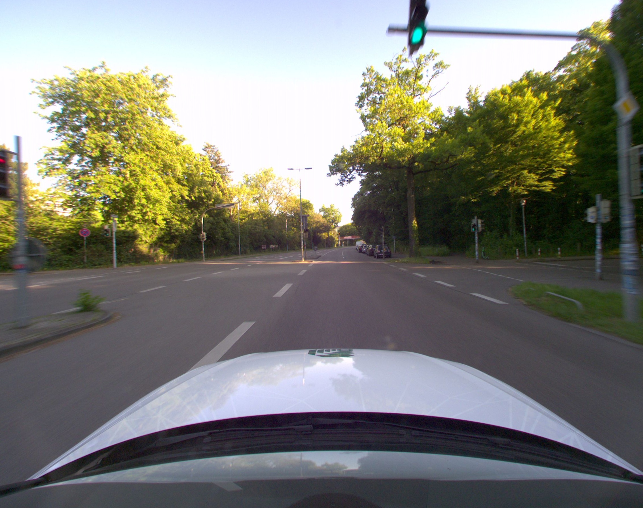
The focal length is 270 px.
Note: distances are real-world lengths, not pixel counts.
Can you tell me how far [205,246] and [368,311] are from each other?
109ft

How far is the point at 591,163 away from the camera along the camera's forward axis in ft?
35.8

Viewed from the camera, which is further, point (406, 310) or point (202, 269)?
point (202, 269)

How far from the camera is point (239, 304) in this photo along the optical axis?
7.38 meters

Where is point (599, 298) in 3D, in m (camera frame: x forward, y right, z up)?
(6.60, 6.77, -1.07)

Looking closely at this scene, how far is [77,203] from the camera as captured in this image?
20.7 meters

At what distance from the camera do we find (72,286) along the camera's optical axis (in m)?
11.8

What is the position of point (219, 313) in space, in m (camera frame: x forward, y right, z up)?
(6.55, -2.39, -1.36)

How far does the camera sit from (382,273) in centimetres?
1420

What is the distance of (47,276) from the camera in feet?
53.4

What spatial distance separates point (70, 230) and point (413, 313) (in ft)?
81.7

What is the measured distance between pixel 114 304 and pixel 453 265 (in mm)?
17011

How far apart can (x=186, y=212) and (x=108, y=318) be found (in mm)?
25678

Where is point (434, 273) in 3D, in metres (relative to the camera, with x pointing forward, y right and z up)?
(13.62, 5.65, -0.95)

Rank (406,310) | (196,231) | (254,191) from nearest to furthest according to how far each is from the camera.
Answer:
(406,310) < (196,231) < (254,191)

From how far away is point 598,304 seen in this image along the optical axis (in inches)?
230

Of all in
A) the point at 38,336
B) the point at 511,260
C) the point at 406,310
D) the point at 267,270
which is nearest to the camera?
the point at 38,336

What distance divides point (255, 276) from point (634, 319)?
1280cm

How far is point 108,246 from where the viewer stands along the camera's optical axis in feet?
71.3

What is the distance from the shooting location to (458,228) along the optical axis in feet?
125

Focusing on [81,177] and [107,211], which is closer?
[81,177]

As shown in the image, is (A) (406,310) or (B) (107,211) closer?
(A) (406,310)

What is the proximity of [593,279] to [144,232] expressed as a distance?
30.3 m
